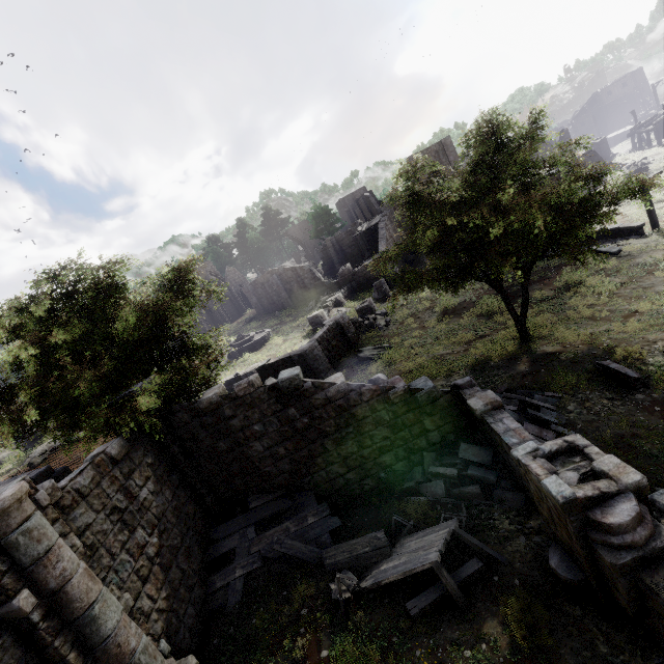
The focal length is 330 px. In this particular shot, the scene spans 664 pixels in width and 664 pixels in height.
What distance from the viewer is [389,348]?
20906 mm

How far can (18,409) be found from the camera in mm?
11094

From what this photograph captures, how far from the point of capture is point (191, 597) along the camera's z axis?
8.44 m

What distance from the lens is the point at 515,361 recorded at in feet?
46.9

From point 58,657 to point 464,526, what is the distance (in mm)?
8048

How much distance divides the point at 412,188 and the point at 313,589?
13687 millimetres

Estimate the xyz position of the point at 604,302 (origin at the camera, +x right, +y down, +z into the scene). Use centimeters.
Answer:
(1312, -142, 1600)

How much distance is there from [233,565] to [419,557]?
17.7 ft

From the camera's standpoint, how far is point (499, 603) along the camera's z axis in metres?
6.60

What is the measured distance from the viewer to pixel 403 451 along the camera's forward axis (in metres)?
10.6

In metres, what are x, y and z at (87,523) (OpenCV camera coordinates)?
(-5.10, 4.00, 6.93)

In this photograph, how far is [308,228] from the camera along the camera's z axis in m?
66.9

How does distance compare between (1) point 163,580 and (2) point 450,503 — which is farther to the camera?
(2) point 450,503

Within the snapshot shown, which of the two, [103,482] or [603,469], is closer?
[603,469]

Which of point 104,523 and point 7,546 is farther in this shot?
point 104,523

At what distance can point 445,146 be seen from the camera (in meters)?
42.6

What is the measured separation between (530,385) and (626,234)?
16.3 metres

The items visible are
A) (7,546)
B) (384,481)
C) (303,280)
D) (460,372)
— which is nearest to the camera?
(7,546)

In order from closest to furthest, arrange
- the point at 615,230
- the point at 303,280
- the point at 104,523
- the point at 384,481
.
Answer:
the point at 104,523, the point at 384,481, the point at 615,230, the point at 303,280

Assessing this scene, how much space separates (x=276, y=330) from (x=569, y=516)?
33.0m

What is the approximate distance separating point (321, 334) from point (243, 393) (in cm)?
1204

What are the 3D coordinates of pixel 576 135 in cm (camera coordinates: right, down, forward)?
(5625, -4527, 7644)

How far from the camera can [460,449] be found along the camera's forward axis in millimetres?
10070
